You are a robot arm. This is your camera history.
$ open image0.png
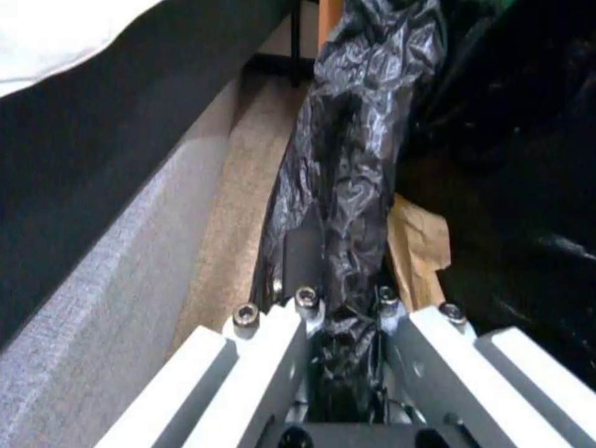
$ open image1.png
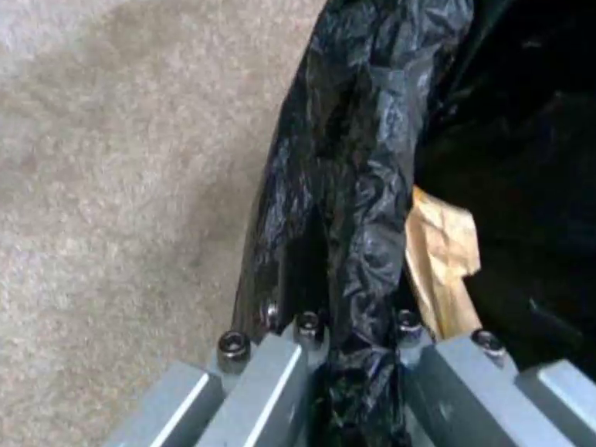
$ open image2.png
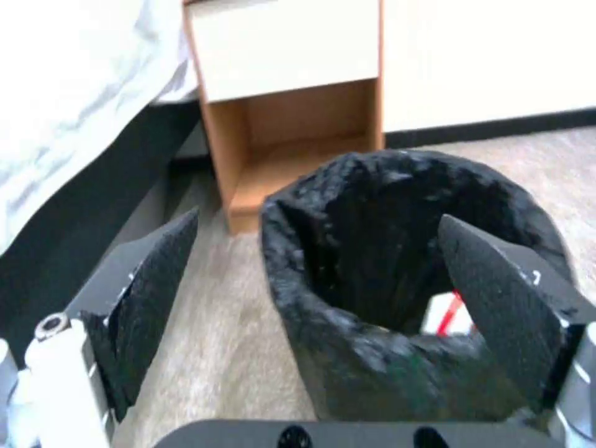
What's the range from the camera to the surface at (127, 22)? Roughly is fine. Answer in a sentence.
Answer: Its depth is about 0.41 m.
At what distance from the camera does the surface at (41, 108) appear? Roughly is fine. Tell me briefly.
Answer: 0.31 m.
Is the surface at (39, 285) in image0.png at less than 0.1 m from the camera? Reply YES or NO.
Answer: NO
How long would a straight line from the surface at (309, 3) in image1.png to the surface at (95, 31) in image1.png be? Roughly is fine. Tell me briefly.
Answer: Somewhere around 0.24 m.
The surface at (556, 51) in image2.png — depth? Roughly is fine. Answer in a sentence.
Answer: I'd estimate 0.85 m.
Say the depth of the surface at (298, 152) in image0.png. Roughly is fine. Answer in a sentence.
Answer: The surface at (298, 152) in image0.png sits about 0.14 m away.
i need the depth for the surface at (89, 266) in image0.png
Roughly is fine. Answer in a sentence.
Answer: The surface at (89, 266) in image0.png sits about 0.25 m away.
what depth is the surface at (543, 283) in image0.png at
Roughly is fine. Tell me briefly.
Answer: Looks like 0.20 m.
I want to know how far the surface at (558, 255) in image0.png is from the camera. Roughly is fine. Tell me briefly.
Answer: Around 0.19 m.
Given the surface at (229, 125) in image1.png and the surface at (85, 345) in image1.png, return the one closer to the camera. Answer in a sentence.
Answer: That's the surface at (85, 345) in image1.png.
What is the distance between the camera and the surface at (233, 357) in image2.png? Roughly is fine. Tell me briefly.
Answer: Estimated at 0.56 m.
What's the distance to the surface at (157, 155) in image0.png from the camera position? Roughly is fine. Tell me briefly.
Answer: Somewhere near 0.32 m.
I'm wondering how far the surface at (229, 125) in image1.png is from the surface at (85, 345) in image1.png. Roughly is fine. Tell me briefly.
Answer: 0.20 m or so.
